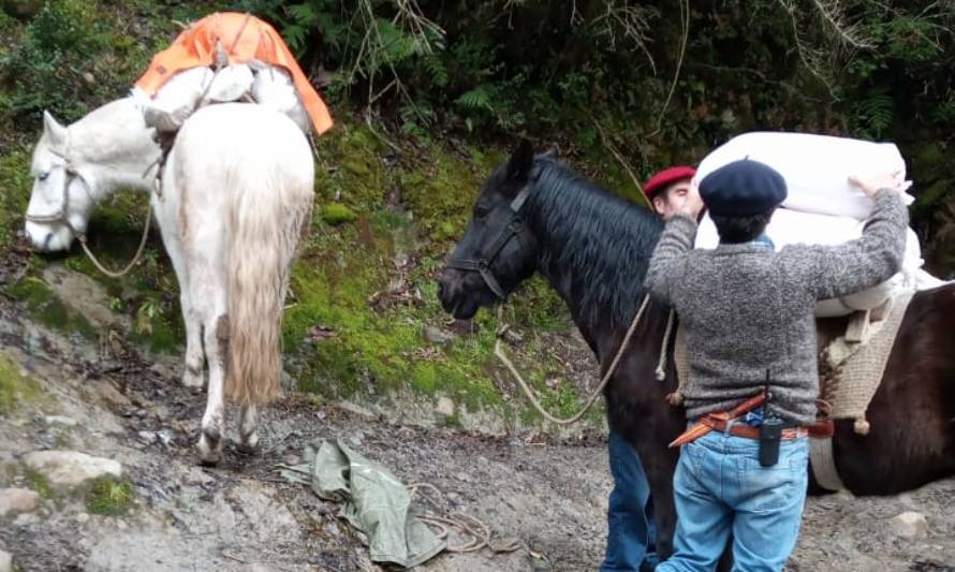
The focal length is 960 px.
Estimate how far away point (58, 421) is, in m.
4.543
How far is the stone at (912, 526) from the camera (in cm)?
577.7
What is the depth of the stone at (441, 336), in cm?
673.4
